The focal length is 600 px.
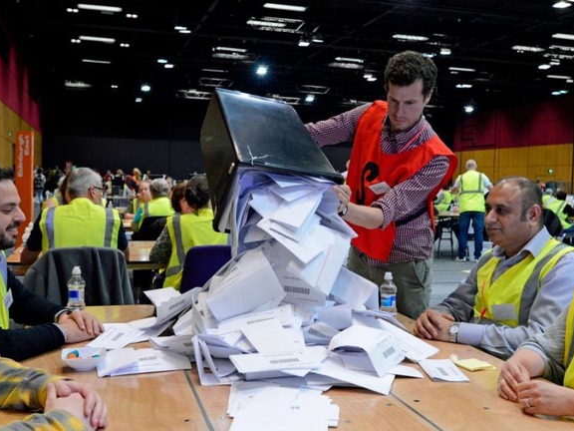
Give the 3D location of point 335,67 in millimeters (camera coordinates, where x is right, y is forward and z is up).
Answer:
(1399, 17469, 4279)

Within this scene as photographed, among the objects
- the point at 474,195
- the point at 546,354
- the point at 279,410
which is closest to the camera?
the point at 279,410

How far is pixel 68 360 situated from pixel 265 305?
0.57m

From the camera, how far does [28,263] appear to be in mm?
4169

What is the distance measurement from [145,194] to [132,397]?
5.90 m

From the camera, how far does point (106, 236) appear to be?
4.14 m

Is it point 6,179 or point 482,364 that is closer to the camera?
point 482,364

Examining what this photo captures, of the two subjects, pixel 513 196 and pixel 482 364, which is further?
pixel 513 196

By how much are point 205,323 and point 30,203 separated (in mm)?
8075

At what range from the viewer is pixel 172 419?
1384 mm

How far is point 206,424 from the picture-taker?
4.43 feet

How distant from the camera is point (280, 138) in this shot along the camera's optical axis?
1927 mm

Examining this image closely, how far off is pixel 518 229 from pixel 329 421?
136 centimetres

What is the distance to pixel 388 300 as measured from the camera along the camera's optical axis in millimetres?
2513

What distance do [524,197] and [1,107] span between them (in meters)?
12.6

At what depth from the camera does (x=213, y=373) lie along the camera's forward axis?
1640 mm

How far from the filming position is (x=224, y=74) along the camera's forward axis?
777 inches

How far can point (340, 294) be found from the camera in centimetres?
195

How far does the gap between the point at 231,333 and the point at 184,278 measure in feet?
6.04

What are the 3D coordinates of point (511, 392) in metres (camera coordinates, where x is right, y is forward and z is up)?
(0.59, 1.57, -0.46)

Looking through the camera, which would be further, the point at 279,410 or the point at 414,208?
the point at 414,208

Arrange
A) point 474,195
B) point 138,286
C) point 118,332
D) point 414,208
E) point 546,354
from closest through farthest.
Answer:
point 546,354
point 118,332
point 414,208
point 138,286
point 474,195

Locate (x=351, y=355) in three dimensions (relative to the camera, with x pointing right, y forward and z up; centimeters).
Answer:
(18, 170, -39)
